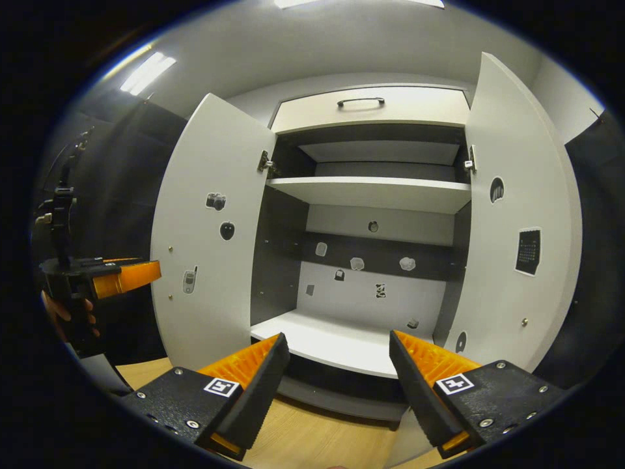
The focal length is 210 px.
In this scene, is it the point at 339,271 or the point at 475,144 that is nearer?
the point at 475,144

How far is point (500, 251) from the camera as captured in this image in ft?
0.549

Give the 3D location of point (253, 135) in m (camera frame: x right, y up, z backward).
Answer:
(-0.158, 0.284, -0.464)

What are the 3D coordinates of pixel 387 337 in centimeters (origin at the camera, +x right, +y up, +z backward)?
(21.8, -35.3, -52.4)

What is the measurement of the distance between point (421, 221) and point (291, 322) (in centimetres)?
55.2

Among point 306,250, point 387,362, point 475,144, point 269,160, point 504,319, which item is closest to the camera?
point 504,319

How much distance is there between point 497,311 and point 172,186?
20.80 inches

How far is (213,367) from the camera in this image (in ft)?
0.271

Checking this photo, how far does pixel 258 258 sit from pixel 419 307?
0.515m

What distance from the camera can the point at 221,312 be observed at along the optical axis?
43.5 centimetres

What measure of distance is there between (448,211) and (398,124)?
307 mm

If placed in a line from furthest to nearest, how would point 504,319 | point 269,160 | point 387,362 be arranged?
1. point 269,160
2. point 387,362
3. point 504,319

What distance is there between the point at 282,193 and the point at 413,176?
1.369 feet

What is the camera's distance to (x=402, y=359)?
0.097 m

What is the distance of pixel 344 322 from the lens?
64.4cm

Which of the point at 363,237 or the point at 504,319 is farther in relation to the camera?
the point at 363,237

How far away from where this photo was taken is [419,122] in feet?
1.143

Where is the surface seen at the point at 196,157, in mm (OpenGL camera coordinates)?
(-236, 172, -343)

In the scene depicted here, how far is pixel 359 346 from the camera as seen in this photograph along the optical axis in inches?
18.76

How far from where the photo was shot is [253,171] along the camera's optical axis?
489mm

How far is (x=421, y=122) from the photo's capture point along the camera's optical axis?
1.138ft

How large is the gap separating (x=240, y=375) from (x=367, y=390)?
1.915 ft
